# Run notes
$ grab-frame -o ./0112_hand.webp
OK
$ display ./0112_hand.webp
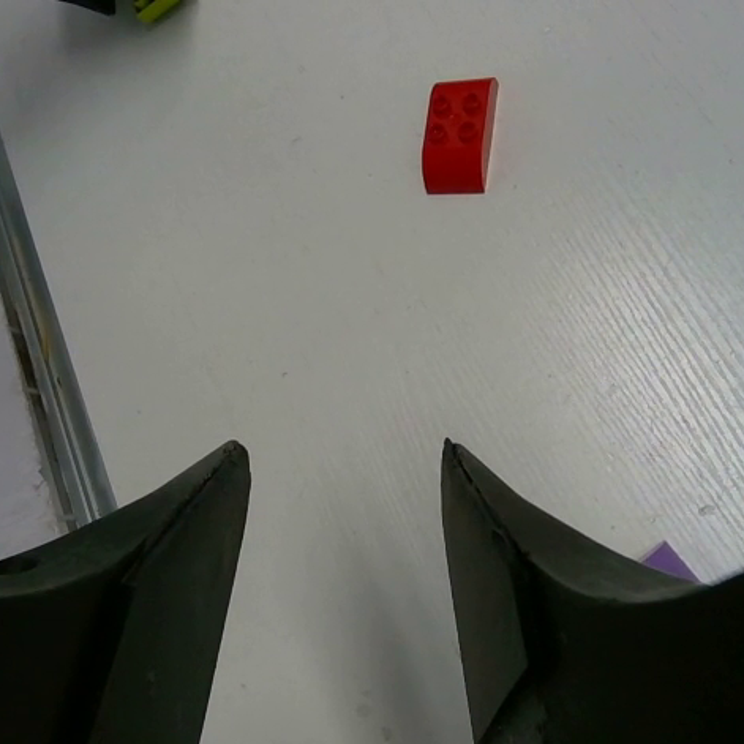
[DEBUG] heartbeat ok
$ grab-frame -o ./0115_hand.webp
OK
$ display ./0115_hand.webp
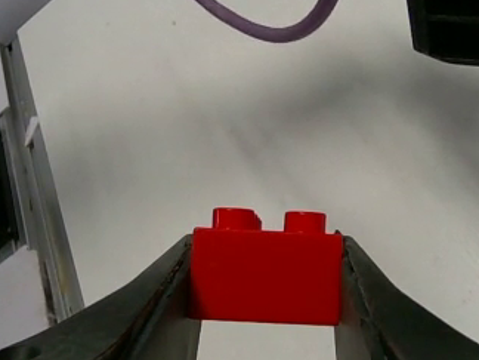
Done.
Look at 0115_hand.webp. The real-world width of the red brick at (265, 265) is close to two centimetres.
